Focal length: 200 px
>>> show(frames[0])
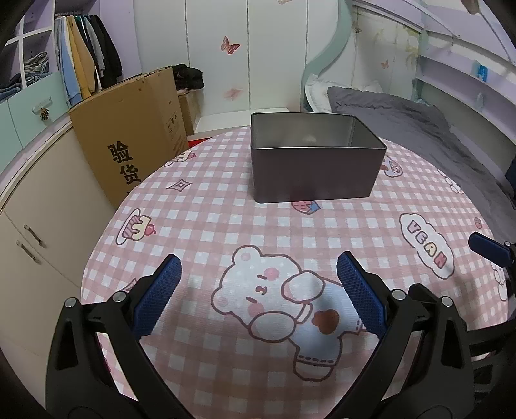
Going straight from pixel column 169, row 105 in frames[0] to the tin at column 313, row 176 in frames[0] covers 31 inches.
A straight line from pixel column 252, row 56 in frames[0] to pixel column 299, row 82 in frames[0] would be 15 inches long.
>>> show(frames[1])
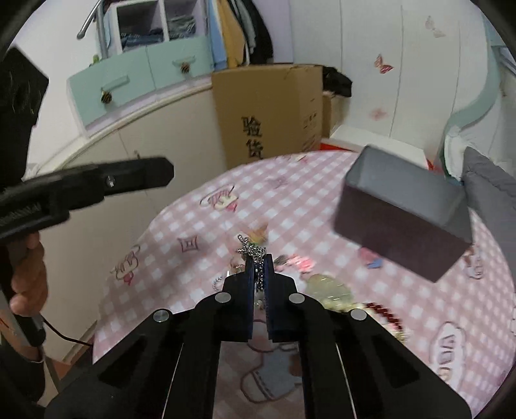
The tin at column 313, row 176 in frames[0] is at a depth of 8 inches.
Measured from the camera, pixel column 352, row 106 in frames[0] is 39 inches away.
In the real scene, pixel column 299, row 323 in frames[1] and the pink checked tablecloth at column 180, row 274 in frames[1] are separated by 6 inches, point to point.
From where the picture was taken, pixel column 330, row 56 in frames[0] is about 42 inches away.
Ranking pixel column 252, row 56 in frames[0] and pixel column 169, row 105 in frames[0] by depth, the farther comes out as pixel column 252, row 56 in frames[0].
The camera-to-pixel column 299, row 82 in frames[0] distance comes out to 48 inches.
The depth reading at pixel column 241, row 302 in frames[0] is 5 inches.
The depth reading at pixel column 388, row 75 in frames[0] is 45 inches.
